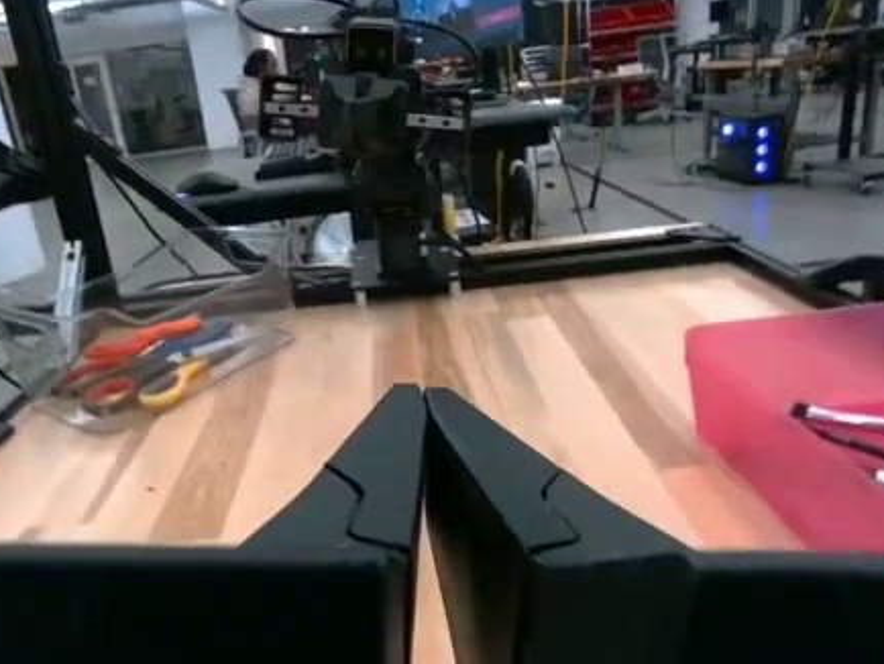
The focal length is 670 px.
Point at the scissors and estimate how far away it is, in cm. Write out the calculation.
Location: (153, 385)
Edge pixels: (156, 345), (186, 394)
Size in pixels = √((186 - 156)² + (394 - 345)²) = 57 px
Real size ≈ 5.3 cm
Distance from the camera = focal length · real size / size in pixels = 670 · 5.3 / 57 = 62.3 cm
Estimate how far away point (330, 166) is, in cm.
136.7
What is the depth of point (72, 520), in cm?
43.2
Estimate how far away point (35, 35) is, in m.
0.687
